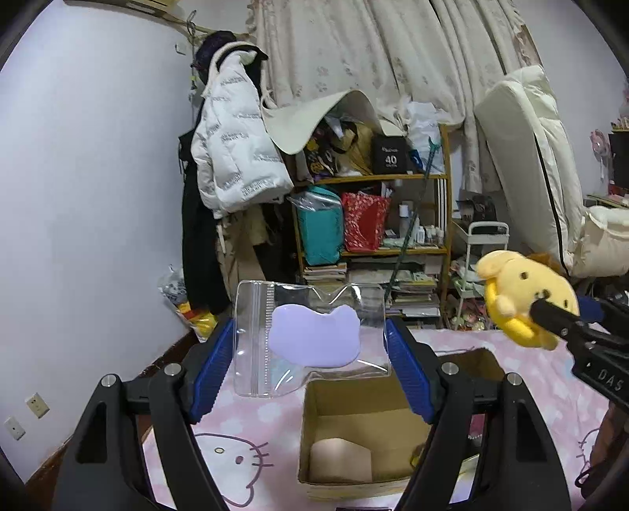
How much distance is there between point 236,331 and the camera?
9.9 cm

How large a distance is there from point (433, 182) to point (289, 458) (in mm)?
1238

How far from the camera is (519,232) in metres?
0.802

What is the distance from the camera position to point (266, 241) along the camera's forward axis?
1122 millimetres

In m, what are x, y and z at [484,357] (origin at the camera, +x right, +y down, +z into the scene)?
(0.232, 0.135, 0.242)

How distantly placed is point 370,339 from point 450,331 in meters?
0.477

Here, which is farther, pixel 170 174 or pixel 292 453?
pixel 170 174

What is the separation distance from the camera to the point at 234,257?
1.017 m

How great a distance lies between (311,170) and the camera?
0.975m

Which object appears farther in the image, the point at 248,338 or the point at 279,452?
the point at 279,452

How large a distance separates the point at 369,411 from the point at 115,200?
1108mm

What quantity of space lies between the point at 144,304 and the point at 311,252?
2.632 ft

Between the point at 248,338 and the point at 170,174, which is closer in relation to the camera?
the point at 248,338

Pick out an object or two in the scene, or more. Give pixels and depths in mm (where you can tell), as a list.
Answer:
- open cardboard box (314, 451): 194 mm
- clear zip bag (310, 337)
- leaning mattress (527, 165)
- cluttered shelf (374, 235): 1005 mm
- pink Hello Kitty sheet (244, 444): 266 mm
- hanging white jacket (232, 145): 697 mm

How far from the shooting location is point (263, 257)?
1118mm

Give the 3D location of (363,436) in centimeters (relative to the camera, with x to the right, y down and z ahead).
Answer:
(7.2, 24.9, 26.1)

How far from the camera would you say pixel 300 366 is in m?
0.092

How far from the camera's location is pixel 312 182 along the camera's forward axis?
98.6cm
